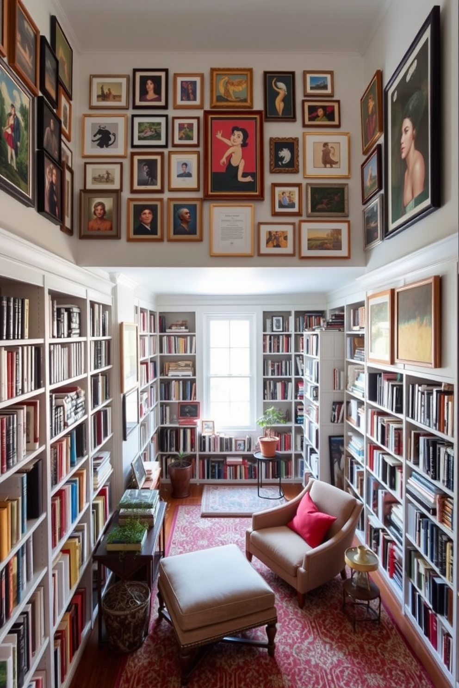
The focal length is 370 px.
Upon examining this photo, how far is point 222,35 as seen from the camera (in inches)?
99.1

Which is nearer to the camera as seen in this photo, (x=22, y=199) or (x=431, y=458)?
(x=22, y=199)

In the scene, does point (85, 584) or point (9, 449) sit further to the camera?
point (85, 584)

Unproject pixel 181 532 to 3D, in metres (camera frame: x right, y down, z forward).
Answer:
(-0.47, 1.83, 3.63)

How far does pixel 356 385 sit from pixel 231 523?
6.20 feet

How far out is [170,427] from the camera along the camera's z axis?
488 cm

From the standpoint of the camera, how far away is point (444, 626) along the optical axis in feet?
6.62

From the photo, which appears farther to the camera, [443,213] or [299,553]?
[299,553]

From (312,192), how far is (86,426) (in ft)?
7.21

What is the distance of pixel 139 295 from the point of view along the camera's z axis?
3.89m

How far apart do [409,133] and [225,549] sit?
9.46 ft

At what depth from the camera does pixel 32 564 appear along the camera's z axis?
174cm

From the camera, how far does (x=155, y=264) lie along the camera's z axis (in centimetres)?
258

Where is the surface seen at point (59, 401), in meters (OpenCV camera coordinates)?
(-0.95, 0.32, 2.08)

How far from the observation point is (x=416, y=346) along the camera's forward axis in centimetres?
216

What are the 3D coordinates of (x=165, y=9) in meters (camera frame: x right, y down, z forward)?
(-0.40, -2.09, 2.34)

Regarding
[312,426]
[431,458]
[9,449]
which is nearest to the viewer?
[9,449]

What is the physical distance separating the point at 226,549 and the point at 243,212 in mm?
2376

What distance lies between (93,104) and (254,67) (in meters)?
1.16

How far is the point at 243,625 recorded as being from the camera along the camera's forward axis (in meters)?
2.18

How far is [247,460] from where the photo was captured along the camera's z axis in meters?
4.88

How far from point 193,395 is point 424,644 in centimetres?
336

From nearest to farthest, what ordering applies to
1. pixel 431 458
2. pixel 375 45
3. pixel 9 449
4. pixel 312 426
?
1. pixel 9 449
2. pixel 431 458
3. pixel 375 45
4. pixel 312 426
